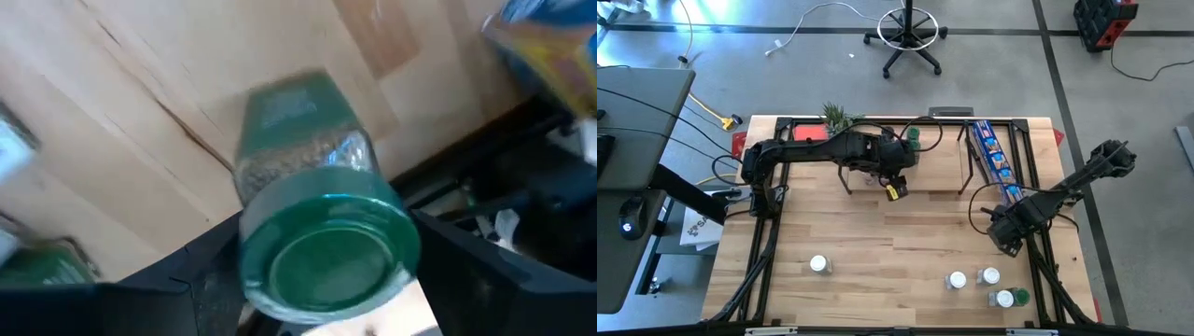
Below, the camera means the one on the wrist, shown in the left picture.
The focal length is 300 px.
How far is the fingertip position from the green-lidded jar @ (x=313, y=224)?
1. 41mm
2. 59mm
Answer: 1.
